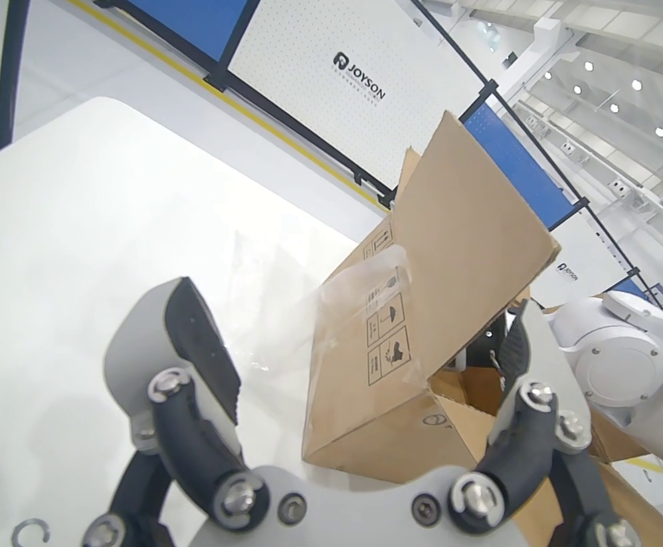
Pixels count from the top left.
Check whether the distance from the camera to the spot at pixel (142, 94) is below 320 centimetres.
yes
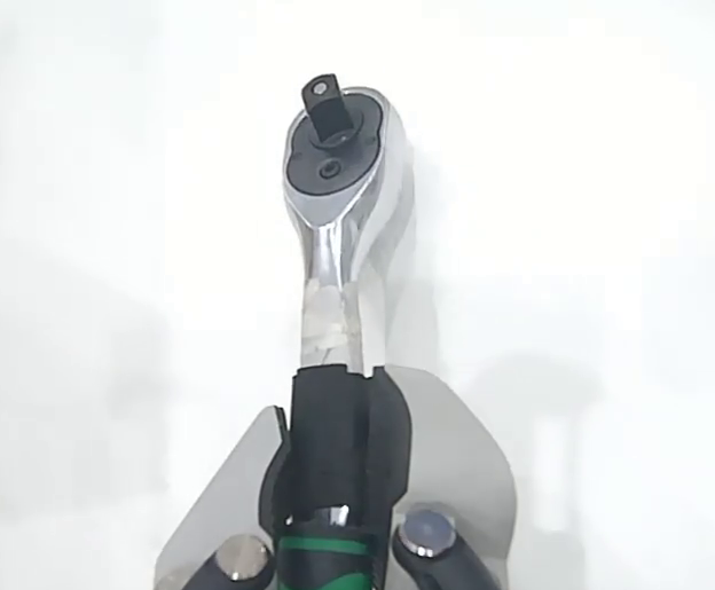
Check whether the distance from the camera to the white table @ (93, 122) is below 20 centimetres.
no
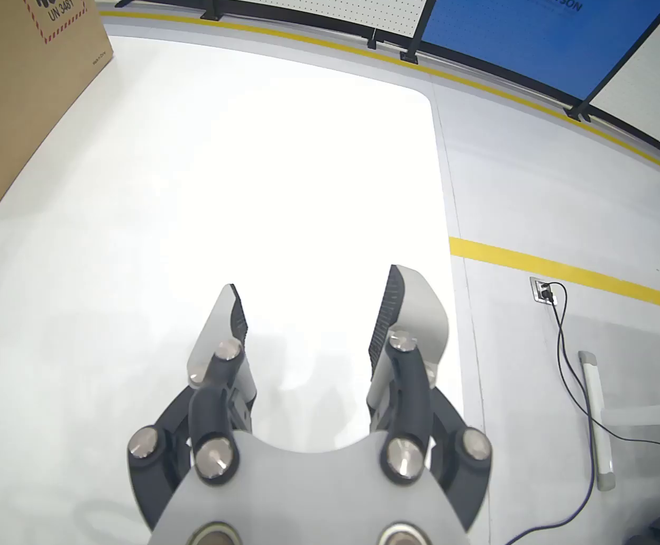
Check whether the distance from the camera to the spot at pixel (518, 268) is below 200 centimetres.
yes
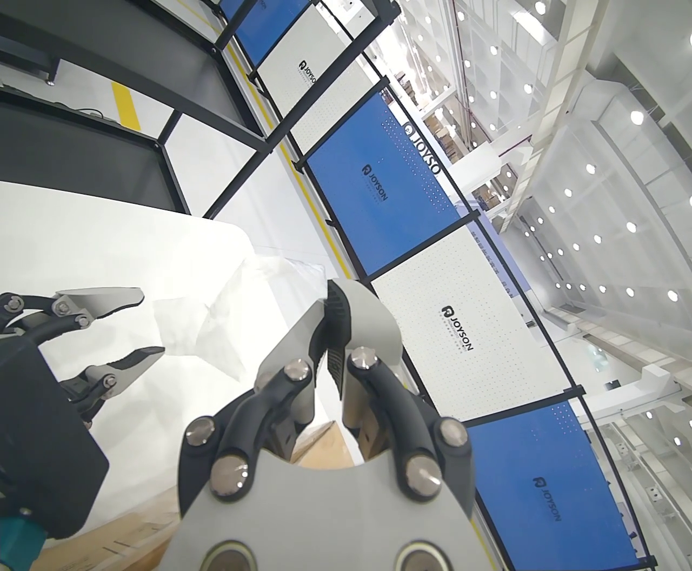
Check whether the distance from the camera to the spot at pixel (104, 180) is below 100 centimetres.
yes
